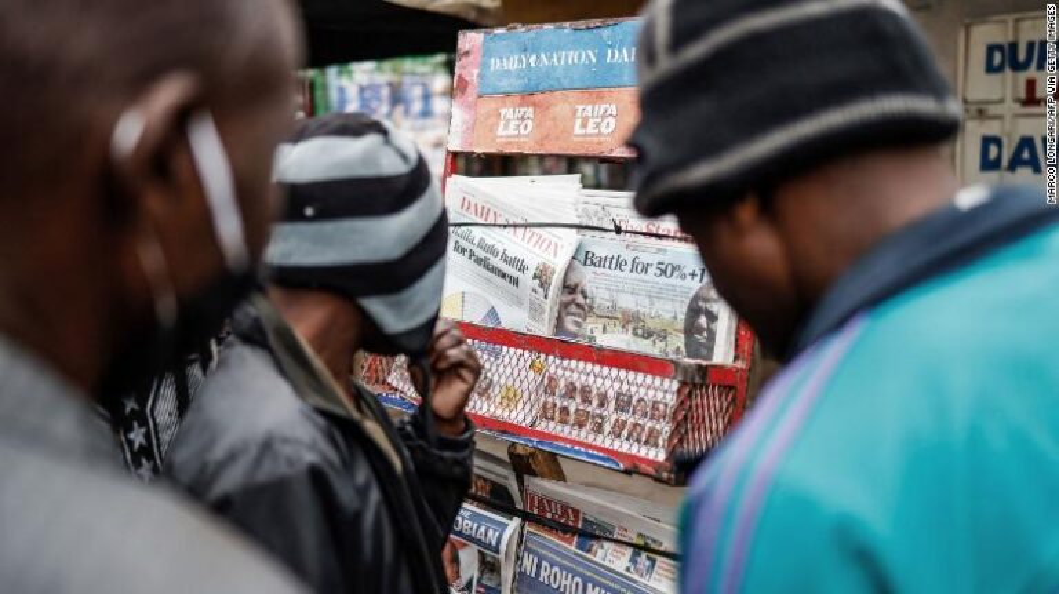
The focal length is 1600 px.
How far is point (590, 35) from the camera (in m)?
3.190
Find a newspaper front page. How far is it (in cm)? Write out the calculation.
Location: (641, 288)
Opposite edges: (578, 215), (731, 361)
Apparent span = √((731 − 578)² + (361 − 215)²) = 211 px
Physical span ≈ 40.0 cm
Distance = focal length × physical span ÷ apparent span = 1600 × 40.0 ÷ 211 = 303.3 cm
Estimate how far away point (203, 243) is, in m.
1.721
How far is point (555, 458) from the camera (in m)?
3.096
